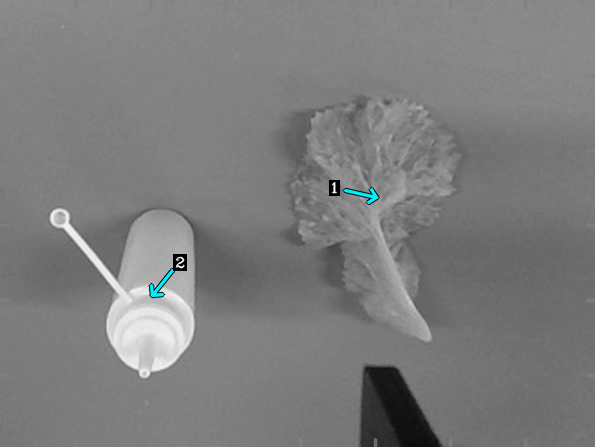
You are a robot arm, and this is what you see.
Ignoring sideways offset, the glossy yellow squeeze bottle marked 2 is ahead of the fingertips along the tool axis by 8.3 in.
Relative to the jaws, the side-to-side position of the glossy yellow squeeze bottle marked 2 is 0.7 in left.
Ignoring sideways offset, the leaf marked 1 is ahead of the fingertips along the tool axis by 12.4 in.
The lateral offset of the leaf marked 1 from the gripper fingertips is 5.1 in right.
